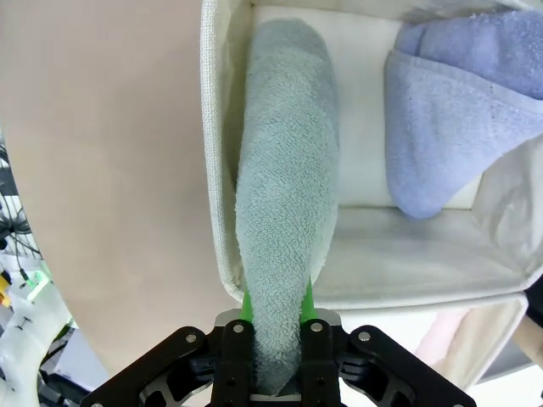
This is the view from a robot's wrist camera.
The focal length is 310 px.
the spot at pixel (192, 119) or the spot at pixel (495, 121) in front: the spot at pixel (495, 121)
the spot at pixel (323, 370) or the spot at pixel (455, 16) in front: the spot at pixel (323, 370)
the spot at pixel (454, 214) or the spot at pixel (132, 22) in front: the spot at pixel (132, 22)
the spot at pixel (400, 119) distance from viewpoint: 23.3 cm
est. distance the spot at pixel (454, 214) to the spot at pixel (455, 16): 22.6 cm
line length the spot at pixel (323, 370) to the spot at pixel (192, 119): 26.0 cm
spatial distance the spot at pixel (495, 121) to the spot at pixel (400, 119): 10.4 cm
